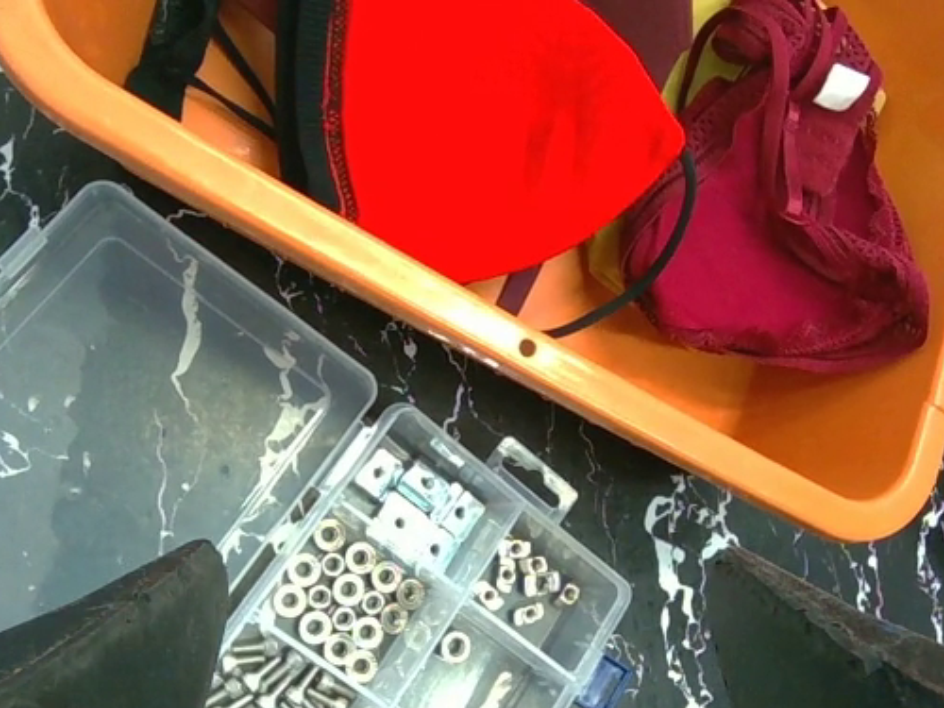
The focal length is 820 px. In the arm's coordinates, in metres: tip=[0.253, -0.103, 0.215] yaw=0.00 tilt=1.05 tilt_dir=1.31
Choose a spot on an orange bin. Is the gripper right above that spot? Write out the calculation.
Orange bin: at (818, 442)
Where the gripper would land: (272, 558)
Error right in the image ≈ 0.233 m
Error up in the image ≈ 0.052 m
Image right, in the arm's axes = (cos(yaw), sin(yaw)) = (cos(0.00), sin(0.00)) = (1.000, 0.000)
Image up, in the arm's axes = (-sin(yaw), cos(yaw)) = (0.000, 1.000)
Move = error right * image right + error up * image up = 0.233 * (1.000, 0.000) + 0.052 * (0.000, 1.000) = (0.233, 0.052) m
New position = tip + move = (0.253, -0.103) + (0.233, 0.052) = (0.486, -0.051) m
Distance to move = sqrt(0.233^2 + 0.052^2) = 0.239 m
Lined up (within 0.02 m)? 0.239 >= 0.02, so no
